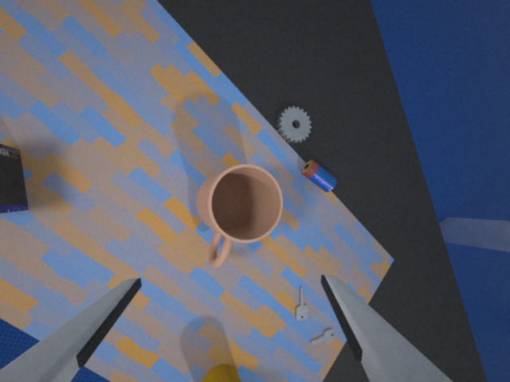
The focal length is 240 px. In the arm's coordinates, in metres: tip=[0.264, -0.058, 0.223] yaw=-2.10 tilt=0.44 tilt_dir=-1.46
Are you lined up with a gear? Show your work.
Gear: pixel (288, 126)
Going straight down, the gripper lands at: (185, 226)
Gap right in the picture ≈ 0.144 m
Gap up in the picture ≈ 0.136 m
Picture right, in the arm's axes = (cos(yaw), sin(yaw)) = (cos(-2.10), sin(-2.10)) = (-0.505, -0.863)
Picture up, in the arm's axes = (-sin(yaw), cos(yaw)) = (0.863, -0.505)
Move = gap right × picture right + gap up × picture up = 0.144 × (-0.505, -0.863) + 0.136 × (0.863, -0.505) = (0.045, -0.193) m
Target = tip + move = (0.264, -0.058) + (0.045, -0.193) = (0.309, -0.251) m
Length of the move = √(0.045² + (-0.193)²) = 0.198 m
Lined up (within 0.02 m)? 0.198 ≥ 0.02, so no
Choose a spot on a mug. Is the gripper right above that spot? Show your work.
Mug: pixel (239, 208)
Going straight down, the gripper lands at: (185, 226)
Gap right in the picture ≈ 0.070 m
Gap up in the picture ≈ 0.020 m
Picture right, in the arm's axes = (cos(yaw), sin(yaw)) = (cos(-2.10), sin(-2.10)) = (-0.505, -0.863)
Picture up, in the arm's axes = (-sin(yaw), cos(yaw)) = (0.863, -0.505)
Move = gap right × picture right + gap up × picture up = 0.070 × (-0.505, -0.863) + 0.020 × (0.863, -0.505) = (-0.018, -0.071) m
Target = tip + move = (0.264, -0.058) + (-0.018, -0.071) = (0.246, -0.129) m
Length of the move = √((-0.018)² + (-0.071)²) = 0.073 m
Lined up (within 0.02 m)? 0.073 ≥ 0.02, so no
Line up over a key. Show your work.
Key: pixel (301, 308)
Going straight down, the gripper lands at: (185, 226)
Gap right in the picture ≈ 0.166 m
Gap up in the picture ≈ -0.133 m
Picture right, in the arm's axes = (cos(yaw), sin(yaw)) = (cos(-2.10), sin(-2.10)) = (-0.505, -0.863)
Picture up, in the arm's axes = (-sin(yaw), cos(yaw)) = (0.863, -0.505)
Move = gap right × picture right + gap up × picture up = 0.166 × (-0.505, -0.863) + (-0.133) × (0.863, -0.505) = (-0.199, -0.076) m
Target = tip + move = (0.264, -0.058) + (-0.199, -0.076) = (0.065, -0.134) m
Length of the move = √((-0.199)² + (-0.076)²) = 0.213 m
Lined up already (within 0.02 m)? 0.213 ≥ 0.02, so no
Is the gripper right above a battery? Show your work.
Battery: pixel (319, 176)
Going straight down, the gripper lands at: (185, 226)
Gap right in the picture ≈ 0.186 m
Gap up in the picture ≈ 0.064 m
Picture right, in the arm's axes = (cos(yaw), sin(yaw)) = (cos(-2.10), sin(-2.10)) = (-0.505, -0.863)
Picture up, in the arm's axes = (-sin(yaw), cos(yaw)) = (0.863, -0.505)
Move = gap right × picture right + gap up × picture up = 0.186 × (-0.505, -0.863) + 0.064 × (0.863, -0.505) = (-0.039, -0.193) m
Target = tip + move = (0.264, -0.058) + (-0.039, -0.193) = (0.225, -0.251) m
Length of the move = √((-0.039)² + (-0.193)²) = 0.197 m
Lined up (within 0.02 m)? 0.197 ≥ 0.02, so no
